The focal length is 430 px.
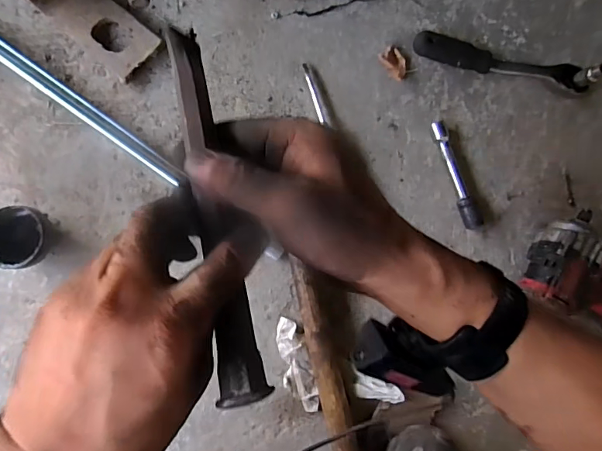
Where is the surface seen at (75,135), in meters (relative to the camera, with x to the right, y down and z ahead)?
(-0.285, -0.115, 0.547)

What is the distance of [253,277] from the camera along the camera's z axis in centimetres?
55.7

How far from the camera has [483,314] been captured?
9.50 inches

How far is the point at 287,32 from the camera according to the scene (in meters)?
0.573

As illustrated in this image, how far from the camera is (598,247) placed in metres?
0.520

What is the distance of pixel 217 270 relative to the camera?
194 millimetres

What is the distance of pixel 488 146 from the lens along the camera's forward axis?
1.923 ft

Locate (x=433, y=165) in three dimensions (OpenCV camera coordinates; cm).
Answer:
(17.9, -8.2, 58.0)

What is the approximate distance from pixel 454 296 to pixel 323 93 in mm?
405

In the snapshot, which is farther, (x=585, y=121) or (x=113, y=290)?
(x=585, y=121)

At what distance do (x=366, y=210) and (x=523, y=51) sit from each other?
0.519m

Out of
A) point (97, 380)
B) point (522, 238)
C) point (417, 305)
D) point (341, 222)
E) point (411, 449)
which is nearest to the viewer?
point (97, 380)

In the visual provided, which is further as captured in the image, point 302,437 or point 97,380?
point 302,437

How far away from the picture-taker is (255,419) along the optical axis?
21.68 inches

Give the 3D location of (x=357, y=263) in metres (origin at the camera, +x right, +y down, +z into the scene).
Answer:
(0.028, 0.019, 0.219)

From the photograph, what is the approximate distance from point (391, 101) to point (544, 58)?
0.234 metres

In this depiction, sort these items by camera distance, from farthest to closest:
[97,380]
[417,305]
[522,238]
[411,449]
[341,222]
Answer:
[522,238] > [411,449] > [417,305] > [341,222] > [97,380]

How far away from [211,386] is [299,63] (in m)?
0.431

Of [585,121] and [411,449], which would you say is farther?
[585,121]

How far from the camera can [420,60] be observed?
58.9 centimetres

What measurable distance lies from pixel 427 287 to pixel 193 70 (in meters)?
0.181

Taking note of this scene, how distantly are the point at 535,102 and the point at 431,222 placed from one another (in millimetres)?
227

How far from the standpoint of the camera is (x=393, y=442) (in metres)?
0.555
